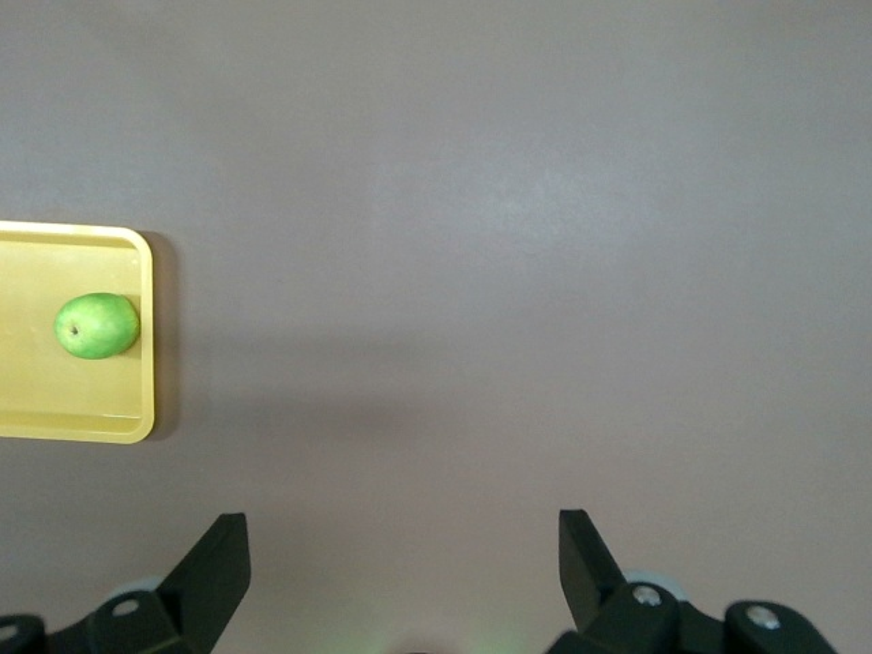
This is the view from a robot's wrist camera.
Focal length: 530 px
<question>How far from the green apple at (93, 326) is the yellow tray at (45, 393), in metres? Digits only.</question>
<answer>0.164</answer>
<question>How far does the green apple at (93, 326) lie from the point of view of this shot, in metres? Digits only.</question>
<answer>0.587</answer>
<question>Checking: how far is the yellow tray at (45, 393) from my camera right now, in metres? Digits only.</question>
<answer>0.667</answer>
